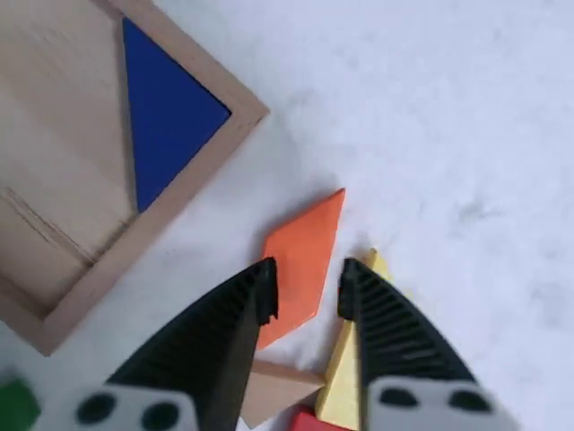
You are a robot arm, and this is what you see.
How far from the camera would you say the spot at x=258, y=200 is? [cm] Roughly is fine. 15 centimetres
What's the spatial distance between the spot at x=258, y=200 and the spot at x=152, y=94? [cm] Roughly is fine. 5 centimetres
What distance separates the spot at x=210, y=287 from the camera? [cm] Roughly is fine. 15 centimetres
